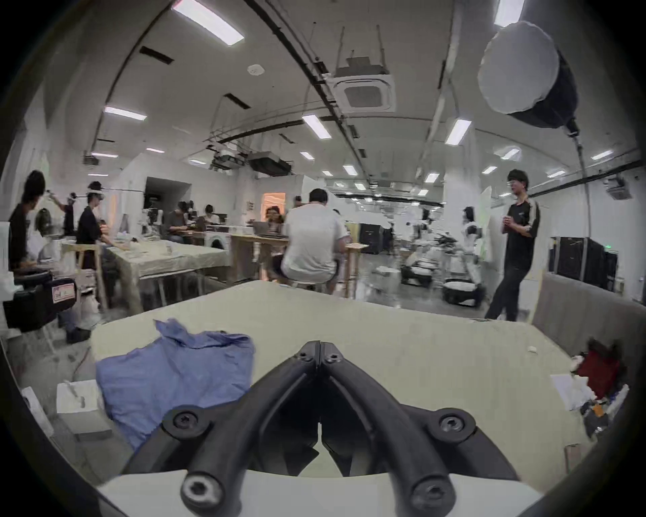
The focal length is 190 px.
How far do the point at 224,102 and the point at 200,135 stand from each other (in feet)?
6.70

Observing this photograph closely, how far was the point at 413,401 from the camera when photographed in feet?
1.23

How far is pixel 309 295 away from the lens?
117.7 centimetres

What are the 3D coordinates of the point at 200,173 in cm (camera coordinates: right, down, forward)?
(-462.7, -320.0, 580.6)

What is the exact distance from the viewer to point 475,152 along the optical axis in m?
4.09

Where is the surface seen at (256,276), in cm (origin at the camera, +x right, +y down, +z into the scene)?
(-109.3, 29.3, 303.3)

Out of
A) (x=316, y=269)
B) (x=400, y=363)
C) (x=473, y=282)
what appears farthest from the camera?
(x=473, y=282)

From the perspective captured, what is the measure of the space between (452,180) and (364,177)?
4013 millimetres

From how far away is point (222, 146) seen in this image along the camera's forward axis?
5.09 meters

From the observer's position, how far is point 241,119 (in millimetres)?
5342

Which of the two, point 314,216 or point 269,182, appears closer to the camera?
point 314,216

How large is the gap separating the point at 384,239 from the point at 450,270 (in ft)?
14.61

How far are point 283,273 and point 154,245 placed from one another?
1.78 meters

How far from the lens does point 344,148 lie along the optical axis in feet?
23.03

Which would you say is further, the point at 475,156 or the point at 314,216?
the point at 475,156

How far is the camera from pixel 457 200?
4.70 metres

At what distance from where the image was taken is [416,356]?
1.913 ft

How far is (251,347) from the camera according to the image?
55.3 centimetres

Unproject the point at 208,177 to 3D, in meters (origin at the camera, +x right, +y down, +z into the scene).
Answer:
(-4.441, -3.131, 6.142)

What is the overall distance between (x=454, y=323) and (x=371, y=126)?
713.7 centimetres

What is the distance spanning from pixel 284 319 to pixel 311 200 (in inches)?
45.70

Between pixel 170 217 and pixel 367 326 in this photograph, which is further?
pixel 170 217

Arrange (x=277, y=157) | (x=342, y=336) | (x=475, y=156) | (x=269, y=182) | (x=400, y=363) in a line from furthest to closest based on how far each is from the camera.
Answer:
(x=269, y=182)
(x=277, y=157)
(x=475, y=156)
(x=342, y=336)
(x=400, y=363)
